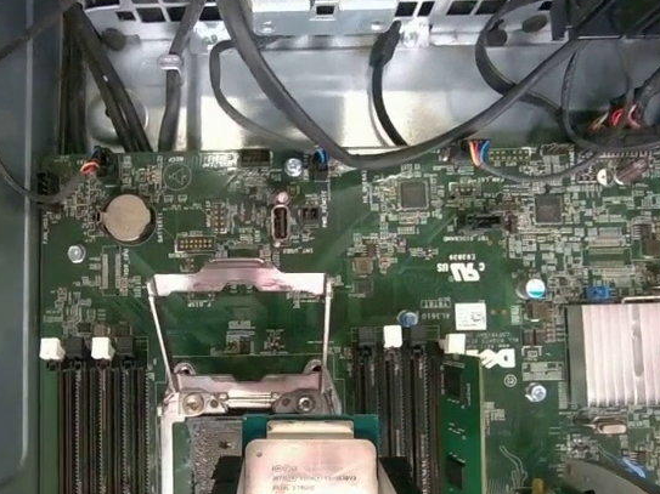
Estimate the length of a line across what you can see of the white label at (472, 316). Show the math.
Actual size ≈ 1.3 cm
Edges: (455, 316), (485, 316)
Size in pixels = 485 - 455 = 30 px
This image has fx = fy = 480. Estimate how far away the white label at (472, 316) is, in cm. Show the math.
Depth = focal length · actual size / size in pixels = 480 · 1.3 / 30 = 20.8 cm
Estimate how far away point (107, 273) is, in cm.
20.7
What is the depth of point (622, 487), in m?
0.149
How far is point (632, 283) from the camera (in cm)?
20.5
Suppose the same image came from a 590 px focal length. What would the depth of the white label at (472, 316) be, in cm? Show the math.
Depth = focal length · actual size / size in pixels = 590 · 1.3 / 30 = 25.6 cm
